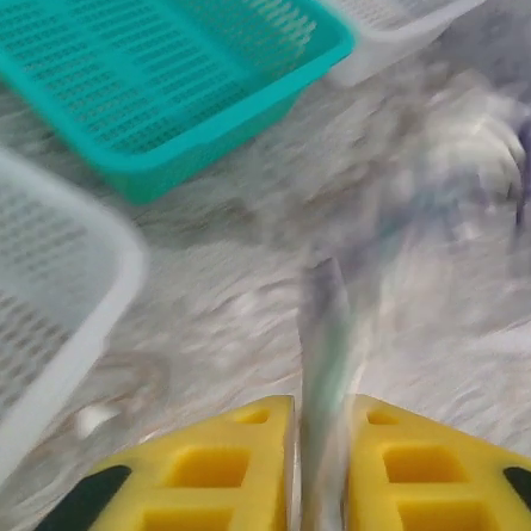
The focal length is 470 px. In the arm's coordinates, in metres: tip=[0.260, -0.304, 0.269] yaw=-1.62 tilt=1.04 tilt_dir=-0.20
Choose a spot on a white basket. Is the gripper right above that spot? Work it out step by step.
White basket: pixel (34, 271)
Going straight down, the gripper lands at: (220, 505)
Gap right in the image: about -0.142 m
Gap up in the image: about 0.132 m
Image right, in the arm's axes = (cos(yaw), sin(yaw)) = (cos(-1.62), sin(-1.62)) = (-0.049, -0.999)
Image up, in the arm's axes = (-sin(yaw), cos(yaw)) = (0.999, -0.049)
Move = gap right * image right + gap up * image up = -0.142 * (-0.049, -0.999) + 0.132 * (0.999, -0.049) = (0.139, 0.135) m
Goal = tip + move = (0.260, -0.304) + (0.139, 0.135) = (0.399, -0.169) m
Distance to move = sqrt(0.139^2 + 0.135^2) = 0.194 m
Lined up (within 0.02 m)? 0.194 >= 0.02, so no
